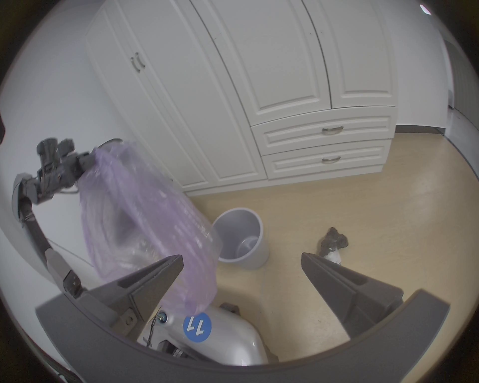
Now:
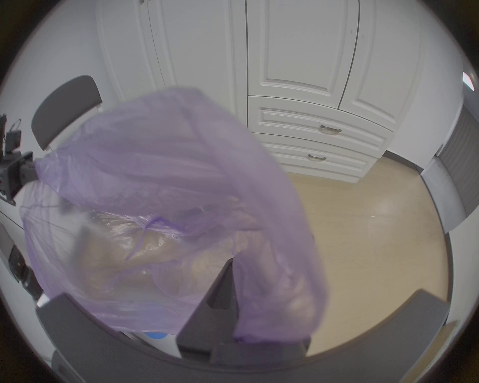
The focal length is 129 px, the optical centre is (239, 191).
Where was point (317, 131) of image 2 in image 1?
[321, 135]
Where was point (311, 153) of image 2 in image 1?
[324, 157]
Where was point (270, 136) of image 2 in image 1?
[281, 154]
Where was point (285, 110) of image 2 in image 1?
[286, 128]
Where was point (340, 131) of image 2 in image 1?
[343, 127]
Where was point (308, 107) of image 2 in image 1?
[304, 117]
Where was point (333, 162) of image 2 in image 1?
[349, 159]
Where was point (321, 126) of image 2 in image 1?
[323, 130]
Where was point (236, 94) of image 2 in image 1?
[241, 128]
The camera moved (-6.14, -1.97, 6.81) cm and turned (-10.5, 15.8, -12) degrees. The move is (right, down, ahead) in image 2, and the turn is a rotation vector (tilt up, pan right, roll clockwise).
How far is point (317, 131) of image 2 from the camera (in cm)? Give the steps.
Match in image 1: (321, 135)
Lens distortion: too large to triangulate
Depth ≈ 52.8 cm
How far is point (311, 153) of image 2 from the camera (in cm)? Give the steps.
Match in image 1: (324, 157)
Lens distortion: too large to triangulate
Depth ≈ 64.3 cm
